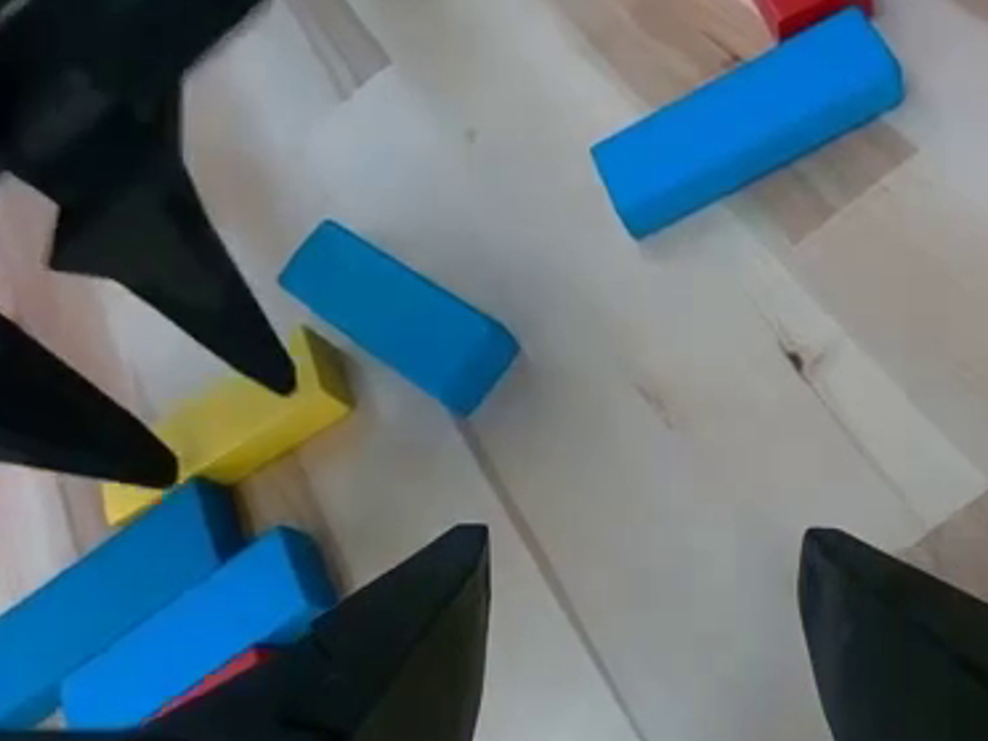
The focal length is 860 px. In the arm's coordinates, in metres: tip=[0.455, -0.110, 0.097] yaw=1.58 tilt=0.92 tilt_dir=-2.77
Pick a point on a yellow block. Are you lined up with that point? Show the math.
Yellow block: pixel (235, 431)
Spot straight below the gripper: (793, 683)
Gap right in the image ≈ -0.136 m
Gap up in the image ≈ 0.072 m
Image right, in the arm's axes = (cos(yaw), sin(yaw)) = (cos(1.58), sin(1.58)) = (-0.009, 1.000)
Image up, in the arm's axes = (-sin(yaw), cos(yaw)) = (-1.000, -0.009)
Move = gap right · image right + gap up · image up = -0.136 · (-0.009, 1.000) + 0.072 · (-1.000, -0.009) = (-0.071, -0.137) m
New position = tip + move = (0.455, -0.110) + (-0.071, -0.137) = (0.384, -0.247) m
Distance to move = √((-0.071)² + (-0.137)²) = 0.154 m
Lined up (within 0.02 m)? 0.154 ≥ 0.02, so no
